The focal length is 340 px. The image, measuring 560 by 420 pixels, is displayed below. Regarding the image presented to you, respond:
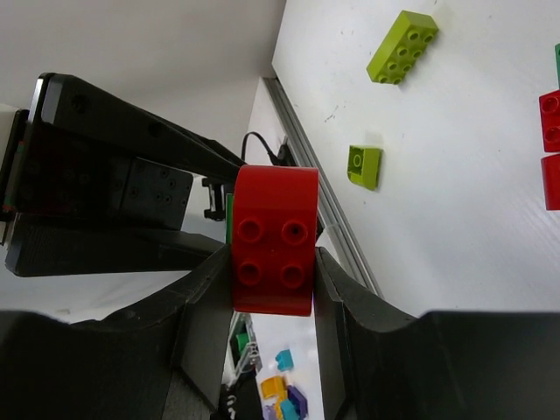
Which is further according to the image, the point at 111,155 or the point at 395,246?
the point at 395,246

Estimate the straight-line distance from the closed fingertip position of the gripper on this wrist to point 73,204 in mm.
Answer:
99

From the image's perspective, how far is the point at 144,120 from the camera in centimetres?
16.0

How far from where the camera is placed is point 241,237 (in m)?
0.124

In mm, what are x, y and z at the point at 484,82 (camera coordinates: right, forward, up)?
(148, 256, 94)

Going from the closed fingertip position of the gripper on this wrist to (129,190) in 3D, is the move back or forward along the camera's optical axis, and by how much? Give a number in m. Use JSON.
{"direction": "forward", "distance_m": 0.037}

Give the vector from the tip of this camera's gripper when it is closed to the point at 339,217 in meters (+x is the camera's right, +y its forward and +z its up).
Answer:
(0.075, 0.316, 0.006)

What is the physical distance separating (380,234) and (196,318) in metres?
0.328

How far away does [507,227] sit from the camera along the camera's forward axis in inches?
9.61

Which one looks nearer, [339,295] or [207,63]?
[339,295]

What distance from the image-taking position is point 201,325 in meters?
0.087

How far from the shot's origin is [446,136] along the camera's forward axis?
0.292m

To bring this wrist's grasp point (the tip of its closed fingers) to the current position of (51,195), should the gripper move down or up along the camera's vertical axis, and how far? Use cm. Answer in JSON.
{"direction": "up", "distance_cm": 2.4}

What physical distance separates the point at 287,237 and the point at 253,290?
0.080 feet

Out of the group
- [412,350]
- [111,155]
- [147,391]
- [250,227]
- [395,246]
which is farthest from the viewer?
[395,246]

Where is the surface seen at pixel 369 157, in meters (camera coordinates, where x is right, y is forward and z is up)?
(0.088, 0.369, 0.053)

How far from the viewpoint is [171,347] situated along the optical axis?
0.218ft

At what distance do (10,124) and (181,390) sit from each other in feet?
0.467

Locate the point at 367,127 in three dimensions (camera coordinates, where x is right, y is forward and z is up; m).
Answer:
(0.092, 0.397, 0.093)

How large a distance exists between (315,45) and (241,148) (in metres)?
0.400

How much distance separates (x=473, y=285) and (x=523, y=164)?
3.99 inches

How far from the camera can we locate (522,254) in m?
0.236

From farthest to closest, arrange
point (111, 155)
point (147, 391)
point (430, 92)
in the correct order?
point (430, 92) > point (111, 155) > point (147, 391)

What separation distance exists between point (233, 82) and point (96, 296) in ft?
2.487

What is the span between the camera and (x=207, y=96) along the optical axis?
72.2 cm

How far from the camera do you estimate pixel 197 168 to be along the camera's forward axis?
170 mm
